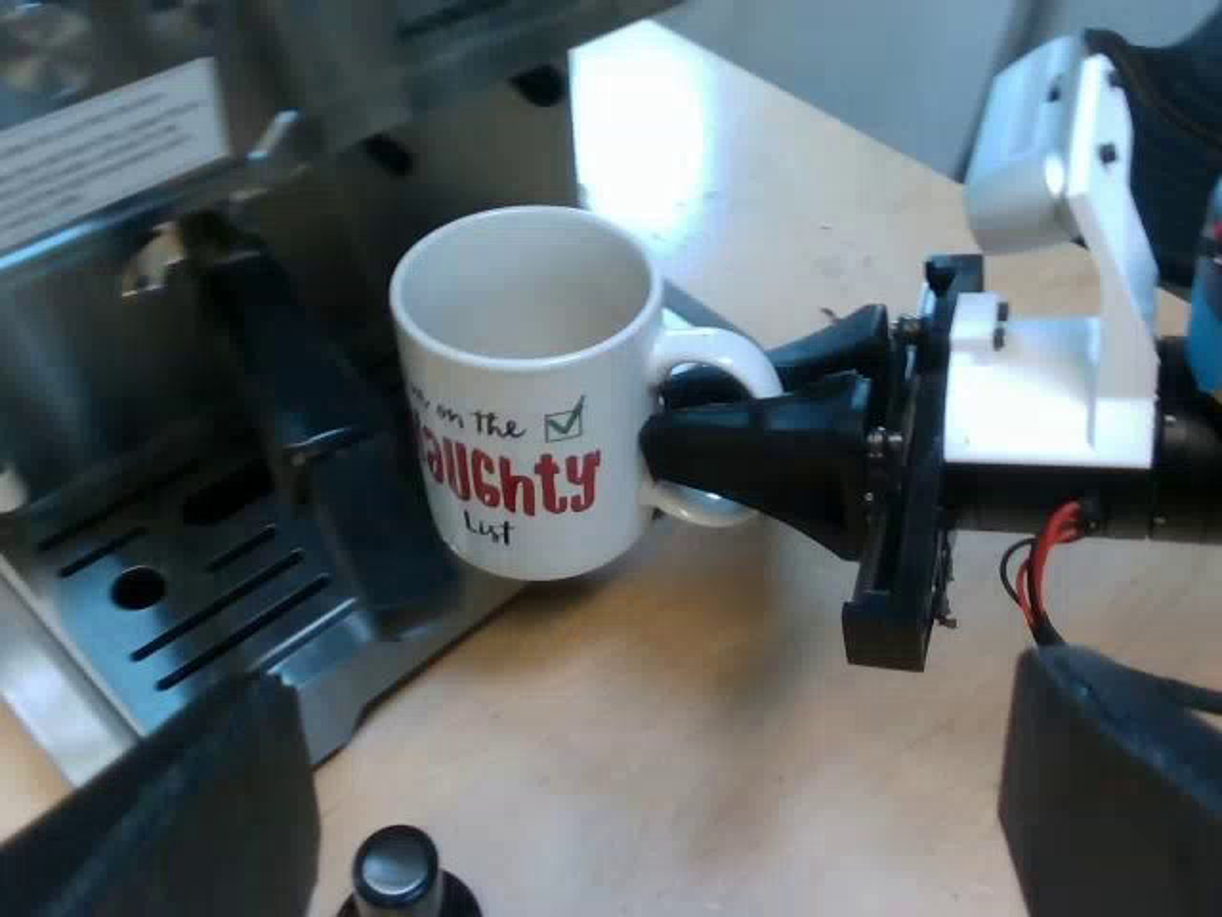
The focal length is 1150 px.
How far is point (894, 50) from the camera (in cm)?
144.3
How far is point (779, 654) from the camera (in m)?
0.470
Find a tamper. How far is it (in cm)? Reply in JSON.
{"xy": [398, 870], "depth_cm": 32.9}
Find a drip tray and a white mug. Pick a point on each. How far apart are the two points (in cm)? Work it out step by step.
Drip tray: at (209, 575), depth ≈ 40.6 cm
White mug: at (514, 413), depth ≈ 32.4 cm
Gap in the image plane ≈ 12.5 cm
Depth gap = 40.6 − 32.4 = 8.2 cm
Distance = √(gap in the image plane² + depth gap²) = √(12.5² + 8.2²) = 14.9 cm
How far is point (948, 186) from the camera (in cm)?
70.8
